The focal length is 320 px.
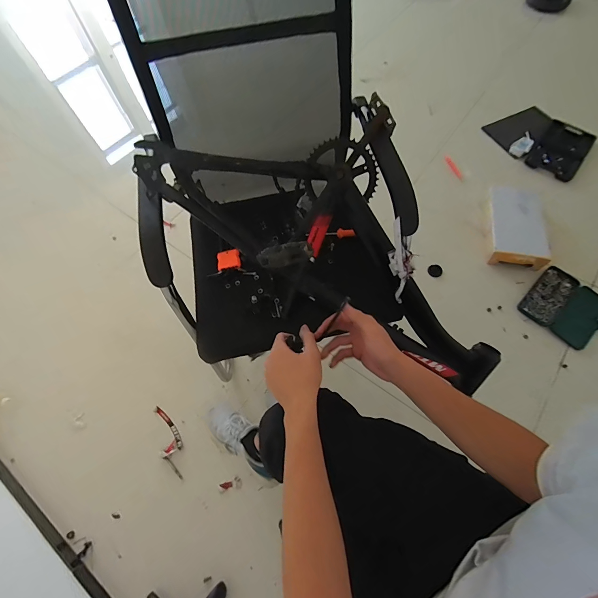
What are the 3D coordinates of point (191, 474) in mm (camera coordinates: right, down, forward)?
(-339, 552, 1013)

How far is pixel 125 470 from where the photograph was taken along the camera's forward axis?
102.6 cm

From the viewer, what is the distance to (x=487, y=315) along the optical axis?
119.9 cm

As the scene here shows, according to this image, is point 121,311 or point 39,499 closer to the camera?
point 39,499

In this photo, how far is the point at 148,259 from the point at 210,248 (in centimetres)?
23.2

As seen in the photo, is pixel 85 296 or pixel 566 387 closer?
pixel 566 387

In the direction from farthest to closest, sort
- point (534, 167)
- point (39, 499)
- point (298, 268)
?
point (534, 167)
point (39, 499)
point (298, 268)

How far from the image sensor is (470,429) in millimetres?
431

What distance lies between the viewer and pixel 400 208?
659mm

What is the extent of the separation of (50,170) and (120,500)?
4.906ft

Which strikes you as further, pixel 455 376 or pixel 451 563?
pixel 455 376

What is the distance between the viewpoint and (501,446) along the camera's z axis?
0.416 meters

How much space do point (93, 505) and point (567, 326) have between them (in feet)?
5.543

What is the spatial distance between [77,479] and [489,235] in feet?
5.501

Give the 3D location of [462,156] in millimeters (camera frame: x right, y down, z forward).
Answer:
(848, -739, 1672)

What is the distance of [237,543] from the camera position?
36.31 inches

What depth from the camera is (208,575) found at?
90.1 centimetres

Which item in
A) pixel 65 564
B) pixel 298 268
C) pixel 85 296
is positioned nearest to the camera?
pixel 298 268

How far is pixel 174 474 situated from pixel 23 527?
0.391 meters

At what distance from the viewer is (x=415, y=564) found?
1.342 feet

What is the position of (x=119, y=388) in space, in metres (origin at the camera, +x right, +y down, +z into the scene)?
(-0.622, 0.311, 1.112)

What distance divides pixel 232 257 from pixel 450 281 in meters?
0.876

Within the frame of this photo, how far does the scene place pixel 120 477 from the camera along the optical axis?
3.344 feet
